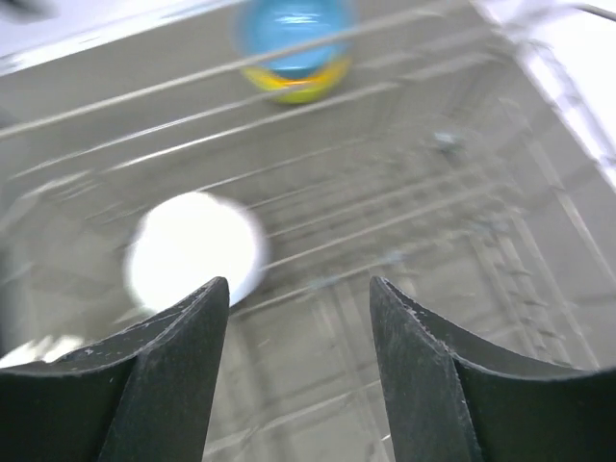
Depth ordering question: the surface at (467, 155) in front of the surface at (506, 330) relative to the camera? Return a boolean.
false
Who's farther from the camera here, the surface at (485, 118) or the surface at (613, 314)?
the surface at (485, 118)
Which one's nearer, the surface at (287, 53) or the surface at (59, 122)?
the surface at (287, 53)
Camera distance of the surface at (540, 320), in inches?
16.4 inches
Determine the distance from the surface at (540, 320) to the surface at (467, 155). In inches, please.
8.4 inches
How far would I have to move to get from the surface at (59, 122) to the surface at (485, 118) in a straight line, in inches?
21.6 inches
